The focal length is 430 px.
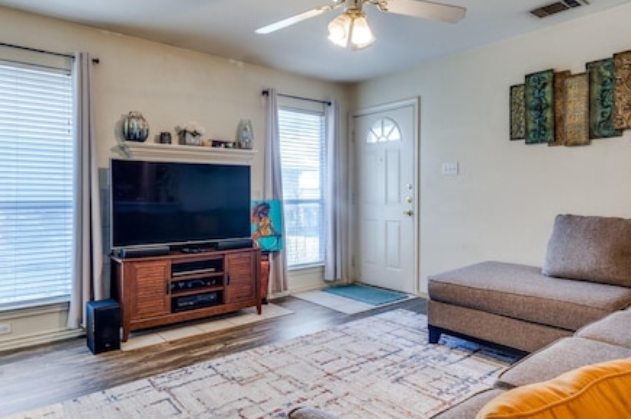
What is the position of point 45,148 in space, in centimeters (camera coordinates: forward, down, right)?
(342, -48, -210)

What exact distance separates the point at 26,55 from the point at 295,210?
111 inches

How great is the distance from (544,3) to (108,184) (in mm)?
3688

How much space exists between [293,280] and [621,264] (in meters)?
3.17

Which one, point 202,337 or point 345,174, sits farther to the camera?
point 345,174

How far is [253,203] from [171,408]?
2.45 m

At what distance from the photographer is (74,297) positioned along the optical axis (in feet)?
11.3

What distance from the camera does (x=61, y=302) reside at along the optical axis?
350 cm

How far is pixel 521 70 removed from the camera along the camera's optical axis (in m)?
3.68

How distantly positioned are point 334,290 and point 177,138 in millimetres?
2399

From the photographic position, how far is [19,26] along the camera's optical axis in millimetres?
3277

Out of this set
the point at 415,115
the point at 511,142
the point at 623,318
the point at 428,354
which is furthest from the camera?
the point at 415,115

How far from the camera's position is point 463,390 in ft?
8.16

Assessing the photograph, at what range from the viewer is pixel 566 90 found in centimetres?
341

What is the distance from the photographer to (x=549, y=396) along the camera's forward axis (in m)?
0.67

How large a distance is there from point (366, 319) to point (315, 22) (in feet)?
8.36

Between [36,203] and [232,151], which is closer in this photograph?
[36,203]

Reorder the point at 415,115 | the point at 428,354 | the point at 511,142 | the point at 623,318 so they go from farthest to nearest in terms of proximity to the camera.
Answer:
1. the point at 415,115
2. the point at 511,142
3. the point at 428,354
4. the point at 623,318

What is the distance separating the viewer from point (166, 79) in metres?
4.01

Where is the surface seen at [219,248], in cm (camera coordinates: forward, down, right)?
(399, 36, -87)

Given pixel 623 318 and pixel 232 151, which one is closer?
pixel 623 318

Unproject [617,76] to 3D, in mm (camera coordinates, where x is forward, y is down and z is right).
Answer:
(3100, -985, 2227)

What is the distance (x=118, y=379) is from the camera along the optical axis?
2749mm
